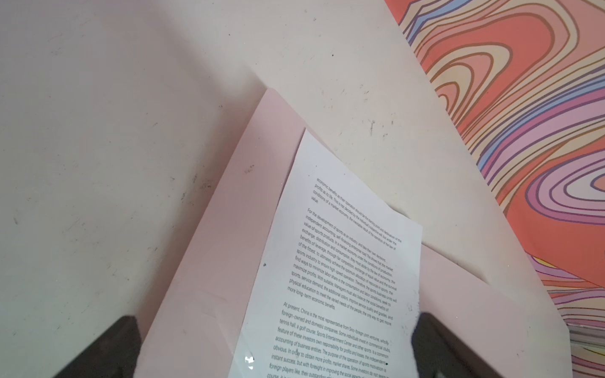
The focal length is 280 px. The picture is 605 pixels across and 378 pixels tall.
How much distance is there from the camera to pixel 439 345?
0.289ft

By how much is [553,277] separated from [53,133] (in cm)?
97.7

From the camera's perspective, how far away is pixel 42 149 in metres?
0.141

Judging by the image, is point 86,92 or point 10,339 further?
point 86,92

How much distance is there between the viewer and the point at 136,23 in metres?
0.185

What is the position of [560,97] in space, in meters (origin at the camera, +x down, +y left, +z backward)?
(-0.138, -0.407, -0.493)

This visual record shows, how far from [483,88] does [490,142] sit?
112 millimetres

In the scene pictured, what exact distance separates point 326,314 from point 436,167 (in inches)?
12.06

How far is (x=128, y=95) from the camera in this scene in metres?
0.175

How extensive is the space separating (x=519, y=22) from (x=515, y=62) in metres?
0.057

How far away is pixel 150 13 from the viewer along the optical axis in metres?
0.193

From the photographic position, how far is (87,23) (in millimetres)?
164

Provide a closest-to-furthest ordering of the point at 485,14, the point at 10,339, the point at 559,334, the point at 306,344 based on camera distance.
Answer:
1. the point at 10,339
2. the point at 306,344
3. the point at 485,14
4. the point at 559,334

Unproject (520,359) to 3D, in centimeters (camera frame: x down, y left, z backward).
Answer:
(27.4, -37.3, -55.4)

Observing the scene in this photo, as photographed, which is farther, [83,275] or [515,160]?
[515,160]

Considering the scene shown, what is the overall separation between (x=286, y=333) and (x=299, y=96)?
20.3 centimetres

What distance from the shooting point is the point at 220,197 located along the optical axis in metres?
0.210

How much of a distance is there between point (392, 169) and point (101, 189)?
32.2 centimetres

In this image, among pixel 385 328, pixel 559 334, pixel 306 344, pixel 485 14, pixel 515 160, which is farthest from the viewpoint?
pixel 559 334

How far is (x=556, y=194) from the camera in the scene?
60.9 cm

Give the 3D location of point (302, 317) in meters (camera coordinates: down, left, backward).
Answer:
(0.100, 0.001, -0.246)

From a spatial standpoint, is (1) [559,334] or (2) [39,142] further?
(1) [559,334]

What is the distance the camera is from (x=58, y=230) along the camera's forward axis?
142 mm
